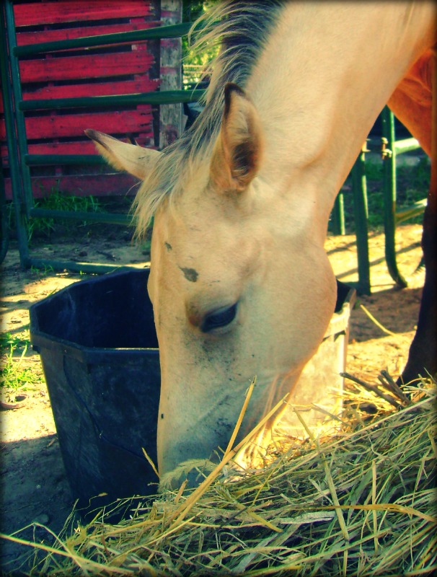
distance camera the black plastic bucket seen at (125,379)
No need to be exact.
1.4 m.
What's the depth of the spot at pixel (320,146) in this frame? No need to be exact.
1.4 m.
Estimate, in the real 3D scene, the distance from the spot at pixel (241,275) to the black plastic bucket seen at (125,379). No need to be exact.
0.3 m.
